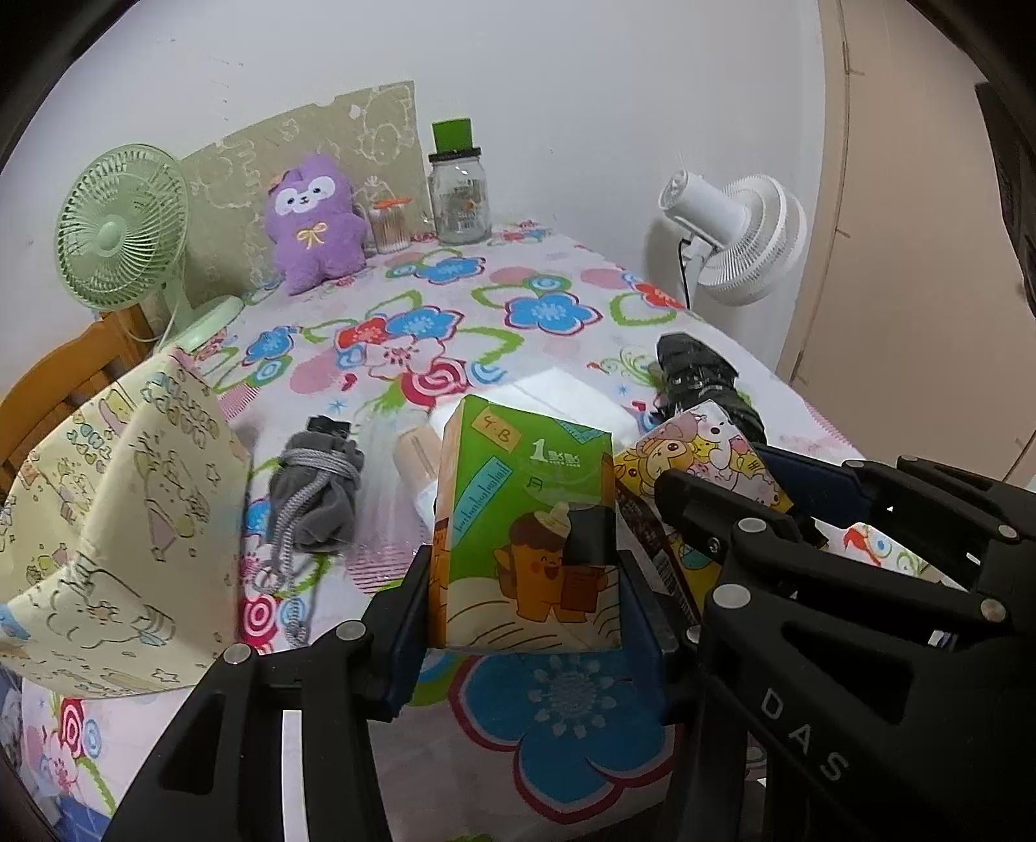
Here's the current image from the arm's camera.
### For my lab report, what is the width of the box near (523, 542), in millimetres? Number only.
49

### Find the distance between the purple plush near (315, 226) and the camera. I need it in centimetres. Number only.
41.4

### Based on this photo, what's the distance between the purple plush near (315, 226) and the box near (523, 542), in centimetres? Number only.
52.9

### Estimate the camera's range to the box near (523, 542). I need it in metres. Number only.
0.099

